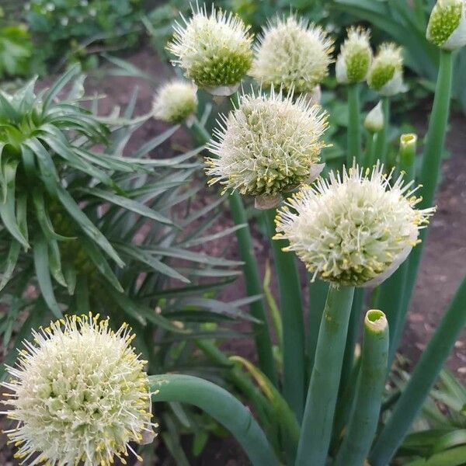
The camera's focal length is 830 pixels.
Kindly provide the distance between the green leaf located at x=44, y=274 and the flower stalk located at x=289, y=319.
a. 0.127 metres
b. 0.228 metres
a

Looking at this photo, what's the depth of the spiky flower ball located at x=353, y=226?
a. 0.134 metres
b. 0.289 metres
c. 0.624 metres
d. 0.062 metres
b

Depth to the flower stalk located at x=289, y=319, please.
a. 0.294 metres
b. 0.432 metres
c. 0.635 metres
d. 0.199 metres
b

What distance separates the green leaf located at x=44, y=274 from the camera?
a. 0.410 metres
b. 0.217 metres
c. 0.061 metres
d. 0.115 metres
a

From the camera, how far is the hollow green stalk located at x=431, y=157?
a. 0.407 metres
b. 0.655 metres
a

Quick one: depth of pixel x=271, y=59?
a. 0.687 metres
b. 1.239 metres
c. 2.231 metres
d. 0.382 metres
d

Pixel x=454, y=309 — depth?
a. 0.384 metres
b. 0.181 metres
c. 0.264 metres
a

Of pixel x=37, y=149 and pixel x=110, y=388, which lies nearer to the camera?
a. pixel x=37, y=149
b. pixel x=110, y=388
b

